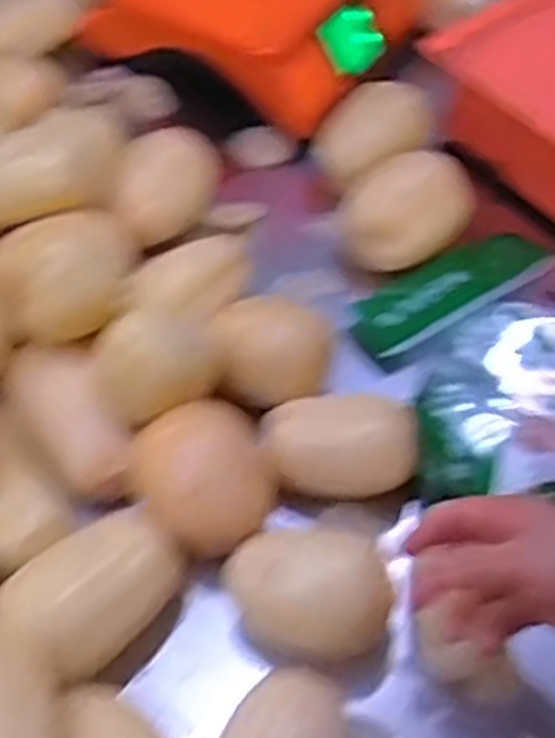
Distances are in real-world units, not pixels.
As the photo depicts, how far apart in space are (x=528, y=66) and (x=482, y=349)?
0.38 metres

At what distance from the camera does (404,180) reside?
79.2cm

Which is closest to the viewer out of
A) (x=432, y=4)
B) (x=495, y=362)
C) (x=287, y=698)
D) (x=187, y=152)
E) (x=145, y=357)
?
(x=287, y=698)

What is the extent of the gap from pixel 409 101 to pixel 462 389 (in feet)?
1.06

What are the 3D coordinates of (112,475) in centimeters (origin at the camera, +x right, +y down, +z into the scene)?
(-11.3, 7.4, 64.4)

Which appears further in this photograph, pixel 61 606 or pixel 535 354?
pixel 535 354

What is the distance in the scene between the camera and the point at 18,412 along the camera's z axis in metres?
0.68

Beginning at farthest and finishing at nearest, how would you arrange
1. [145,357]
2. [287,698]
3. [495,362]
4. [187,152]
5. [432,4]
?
[432,4]
[187,152]
[495,362]
[145,357]
[287,698]

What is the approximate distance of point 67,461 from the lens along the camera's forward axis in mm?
673

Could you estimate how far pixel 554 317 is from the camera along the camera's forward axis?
0.75 m

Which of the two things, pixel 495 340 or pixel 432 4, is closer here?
pixel 495 340

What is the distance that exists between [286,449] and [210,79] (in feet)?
1.55

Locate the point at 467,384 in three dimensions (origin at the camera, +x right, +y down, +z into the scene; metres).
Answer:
(0.152, 0.013, 0.707)

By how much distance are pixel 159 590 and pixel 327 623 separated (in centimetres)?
11.3

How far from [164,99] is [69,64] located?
104 millimetres

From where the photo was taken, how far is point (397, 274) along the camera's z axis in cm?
80.2

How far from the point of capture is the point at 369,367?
749mm

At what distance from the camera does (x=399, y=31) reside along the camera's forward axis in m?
1.06

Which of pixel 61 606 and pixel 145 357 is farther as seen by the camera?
pixel 145 357

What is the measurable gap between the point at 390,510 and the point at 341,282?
230 millimetres

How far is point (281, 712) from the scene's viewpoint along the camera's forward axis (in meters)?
0.54

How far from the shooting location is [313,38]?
884 mm

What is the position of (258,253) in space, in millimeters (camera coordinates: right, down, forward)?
(-16, -110, 866)
